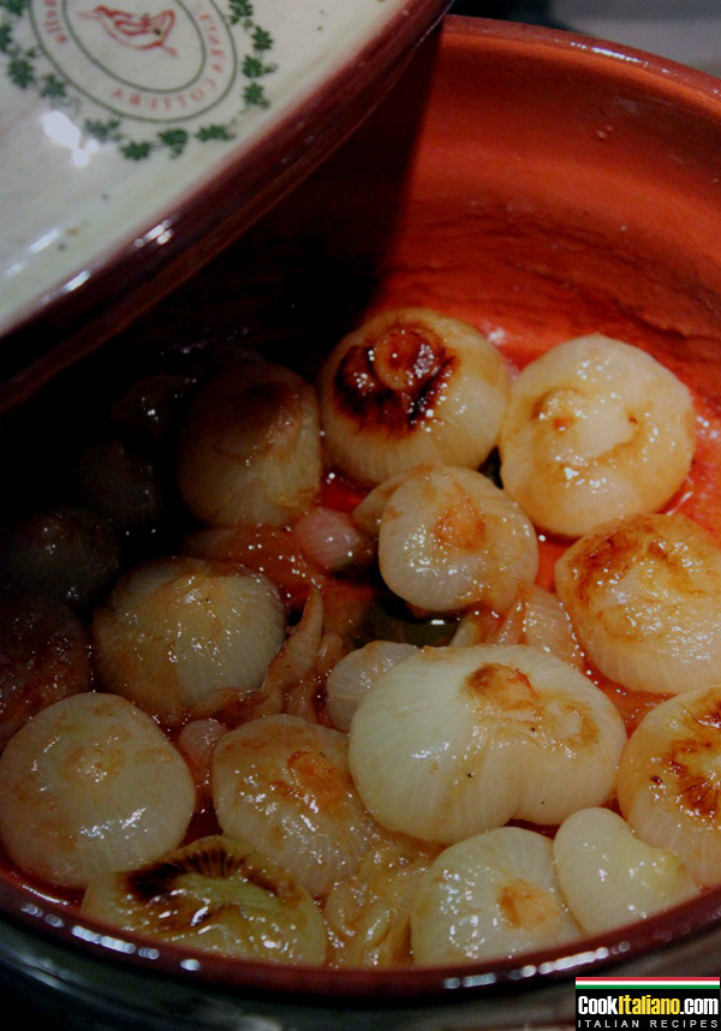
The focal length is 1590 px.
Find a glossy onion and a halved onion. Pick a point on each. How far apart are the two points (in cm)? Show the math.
Glossy onion: pixel (483, 743), depth ≈ 34.3 cm
Halved onion: pixel (213, 903), depth ≈ 32.1 cm
Offset in the image plane ≈ 6.3 cm
Depth offset = 34.3 - 32.1 = 2.2 cm
Straight-line distance = √(offset in the image plane² + depth offset²) = √(6.3² + 2.2²) = 6.7 cm
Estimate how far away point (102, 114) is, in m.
0.32
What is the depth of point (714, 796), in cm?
33.6
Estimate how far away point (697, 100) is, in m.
0.41
